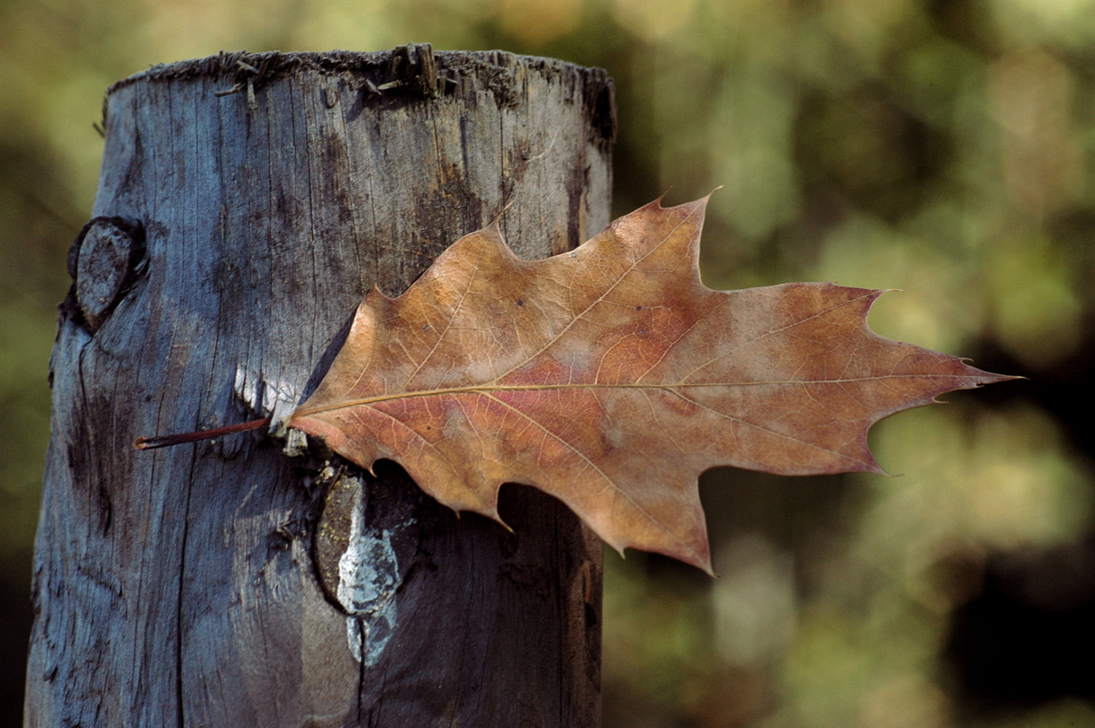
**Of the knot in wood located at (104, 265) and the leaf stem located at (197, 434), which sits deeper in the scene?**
The knot in wood

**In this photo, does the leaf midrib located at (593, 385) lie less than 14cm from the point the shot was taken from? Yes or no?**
No

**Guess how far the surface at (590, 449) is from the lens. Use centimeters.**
18cm

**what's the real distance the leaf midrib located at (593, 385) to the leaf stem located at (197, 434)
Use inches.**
3in

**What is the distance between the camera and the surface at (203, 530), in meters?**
0.18m

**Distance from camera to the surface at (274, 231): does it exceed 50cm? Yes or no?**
No

